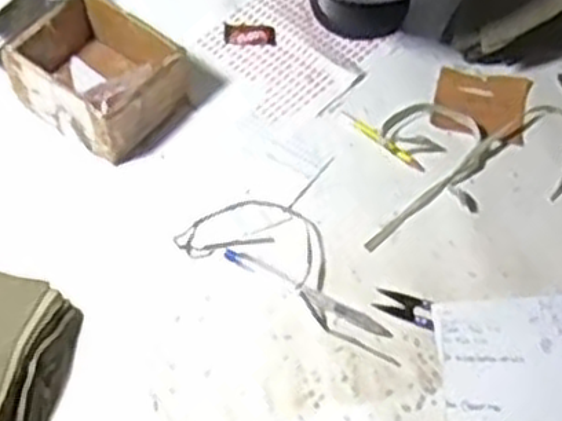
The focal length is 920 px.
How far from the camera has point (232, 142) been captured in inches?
32.51

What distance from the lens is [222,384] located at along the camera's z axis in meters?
0.68

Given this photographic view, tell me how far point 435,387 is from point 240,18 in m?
0.43

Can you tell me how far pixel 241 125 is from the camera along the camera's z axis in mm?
840

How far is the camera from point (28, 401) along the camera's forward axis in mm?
648

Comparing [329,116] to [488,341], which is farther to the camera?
[329,116]

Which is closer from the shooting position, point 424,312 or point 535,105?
point 424,312

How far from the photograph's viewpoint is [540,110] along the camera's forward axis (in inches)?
32.90

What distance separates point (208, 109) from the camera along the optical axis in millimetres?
848

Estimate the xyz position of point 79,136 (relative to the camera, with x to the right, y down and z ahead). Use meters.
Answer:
(-0.173, -0.062, 0.811)

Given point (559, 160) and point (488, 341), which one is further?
point (559, 160)

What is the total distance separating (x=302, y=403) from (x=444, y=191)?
227mm

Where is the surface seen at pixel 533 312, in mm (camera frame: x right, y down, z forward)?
(196, 79, 699)

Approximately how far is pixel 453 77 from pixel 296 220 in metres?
0.22

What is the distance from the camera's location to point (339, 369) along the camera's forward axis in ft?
2.25

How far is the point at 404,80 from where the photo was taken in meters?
0.87

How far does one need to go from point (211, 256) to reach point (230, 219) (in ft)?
0.13

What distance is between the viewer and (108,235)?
77.2cm

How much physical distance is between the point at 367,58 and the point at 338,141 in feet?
0.35

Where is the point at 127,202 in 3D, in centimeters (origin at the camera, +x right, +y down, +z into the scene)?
(-12.9, -0.5, 79.1)

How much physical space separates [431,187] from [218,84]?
0.735 feet
